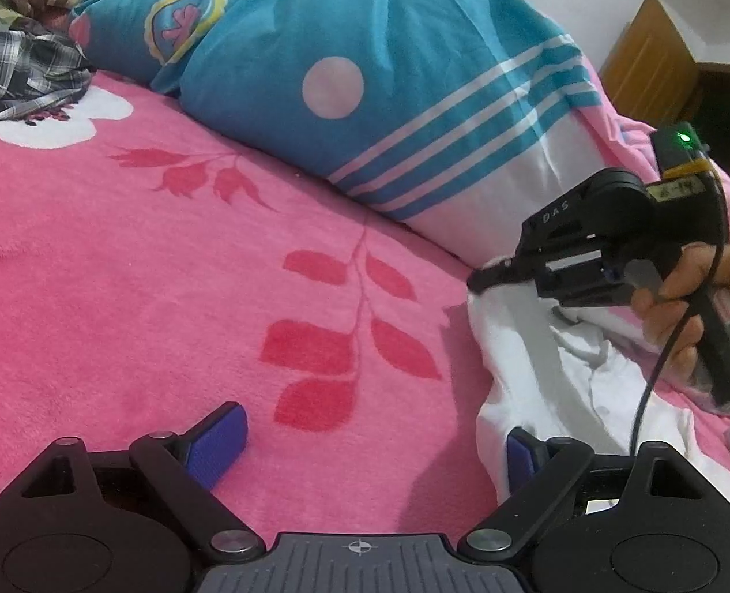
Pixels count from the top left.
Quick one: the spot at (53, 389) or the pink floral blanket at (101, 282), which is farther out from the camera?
the pink floral blanket at (101, 282)
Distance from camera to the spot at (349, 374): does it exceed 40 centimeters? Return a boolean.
false
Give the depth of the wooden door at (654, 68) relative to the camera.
175.2 centimeters
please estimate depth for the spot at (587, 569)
4.8 centimeters
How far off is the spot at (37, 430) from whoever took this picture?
9.1 centimeters
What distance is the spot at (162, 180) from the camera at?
27.1 centimeters
